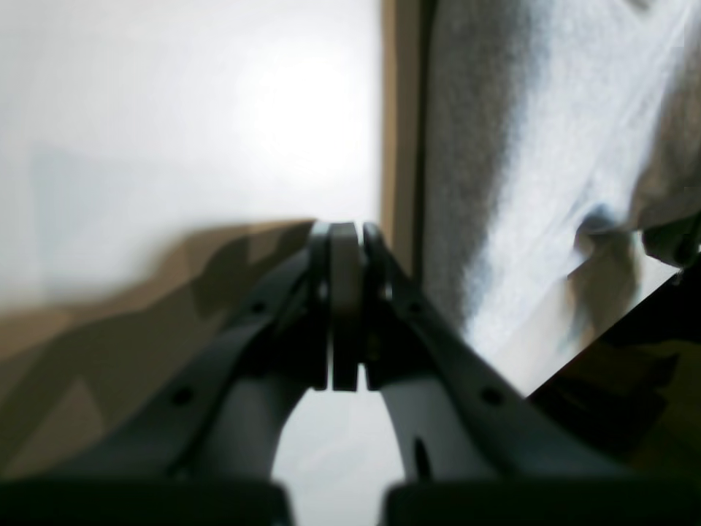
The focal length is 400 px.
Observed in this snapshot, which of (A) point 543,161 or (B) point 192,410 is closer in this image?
(B) point 192,410

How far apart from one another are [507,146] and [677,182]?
0.17 m

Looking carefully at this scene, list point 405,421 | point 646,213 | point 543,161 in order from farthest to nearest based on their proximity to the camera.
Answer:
point 646,213, point 543,161, point 405,421

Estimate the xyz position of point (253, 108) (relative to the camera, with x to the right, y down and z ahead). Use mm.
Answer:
(-24, -38, 97)

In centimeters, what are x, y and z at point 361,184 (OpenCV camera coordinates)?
(0.3, -2.4, 12.2)

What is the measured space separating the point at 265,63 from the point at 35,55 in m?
0.04

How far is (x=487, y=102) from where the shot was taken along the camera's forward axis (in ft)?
0.38

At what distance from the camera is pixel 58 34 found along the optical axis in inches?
2.77

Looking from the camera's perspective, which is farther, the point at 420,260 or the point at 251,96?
the point at 420,260

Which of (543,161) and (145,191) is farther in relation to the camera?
(543,161)

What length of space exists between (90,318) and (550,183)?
0.14 m

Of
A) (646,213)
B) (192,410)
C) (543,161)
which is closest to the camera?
(192,410)

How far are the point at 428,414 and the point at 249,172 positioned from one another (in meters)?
0.07

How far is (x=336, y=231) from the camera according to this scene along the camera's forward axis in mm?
109

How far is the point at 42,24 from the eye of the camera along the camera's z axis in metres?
0.07

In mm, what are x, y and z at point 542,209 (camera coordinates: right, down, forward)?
(67, -19, 141)

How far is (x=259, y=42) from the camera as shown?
9.2cm

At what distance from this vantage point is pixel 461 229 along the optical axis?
0.13 meters

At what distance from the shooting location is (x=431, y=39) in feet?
0.39

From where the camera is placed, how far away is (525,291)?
162 millimetres

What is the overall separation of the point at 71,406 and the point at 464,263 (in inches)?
4.67

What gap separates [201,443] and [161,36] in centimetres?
7.9

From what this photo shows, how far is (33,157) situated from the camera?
75 mm
